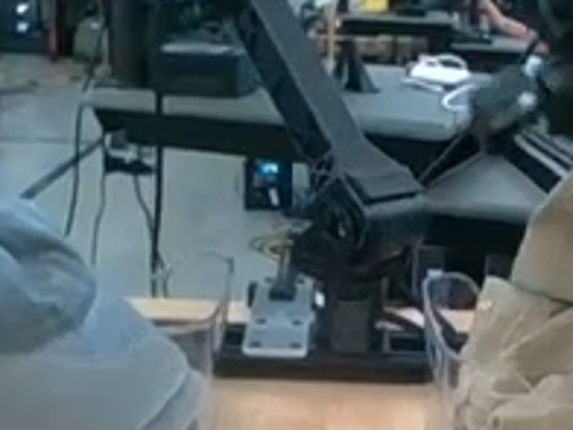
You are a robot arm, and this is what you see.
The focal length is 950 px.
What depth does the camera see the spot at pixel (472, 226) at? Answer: 1.043 metres.
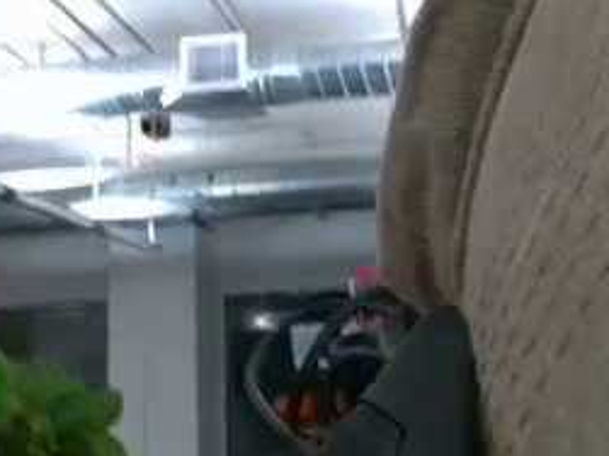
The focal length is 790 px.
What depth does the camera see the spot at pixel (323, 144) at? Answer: 4.889 metres.
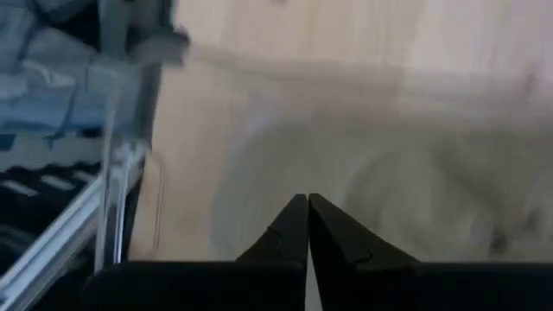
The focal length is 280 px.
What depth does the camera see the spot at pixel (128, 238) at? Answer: 0.246 metres.
